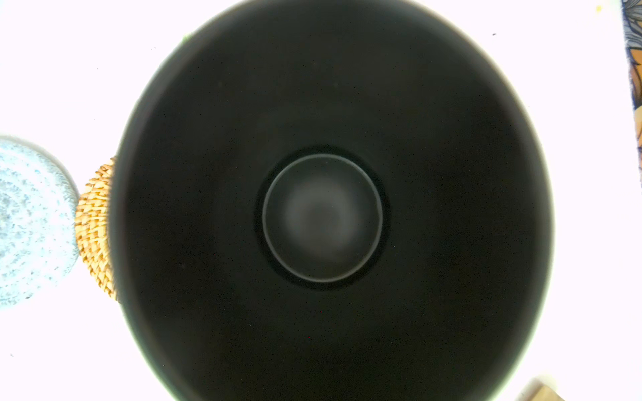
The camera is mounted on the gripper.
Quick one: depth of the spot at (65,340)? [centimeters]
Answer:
15.6 centimeters
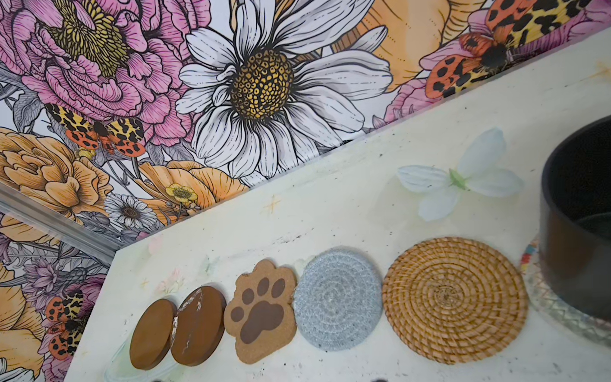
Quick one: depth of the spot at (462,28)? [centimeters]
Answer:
37.2 centimeters
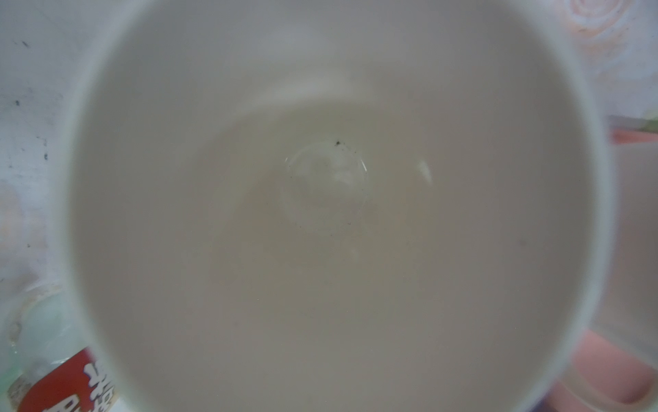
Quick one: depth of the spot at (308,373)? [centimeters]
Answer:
6.6 centimeters
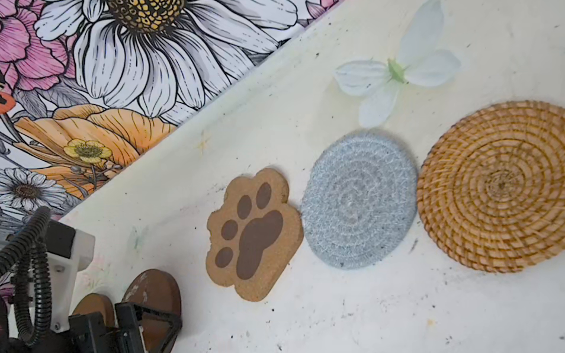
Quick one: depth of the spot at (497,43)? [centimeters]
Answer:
29.0 centimeters
